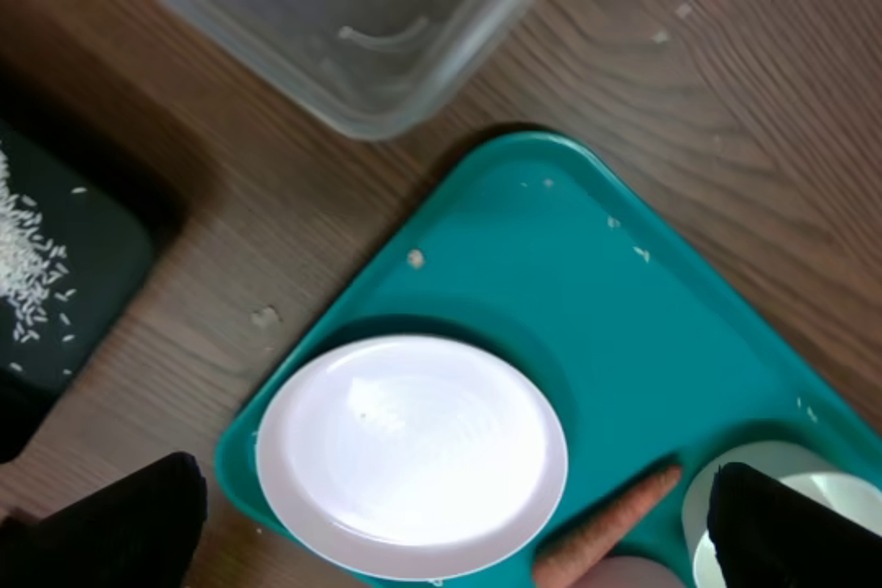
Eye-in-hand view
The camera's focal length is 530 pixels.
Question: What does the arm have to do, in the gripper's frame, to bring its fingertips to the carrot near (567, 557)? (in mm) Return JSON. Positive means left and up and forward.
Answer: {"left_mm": -72, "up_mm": -237, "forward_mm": 167}

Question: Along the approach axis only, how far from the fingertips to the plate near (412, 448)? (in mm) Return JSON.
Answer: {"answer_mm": 185}

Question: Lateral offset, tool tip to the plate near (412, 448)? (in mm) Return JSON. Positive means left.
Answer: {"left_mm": 29}

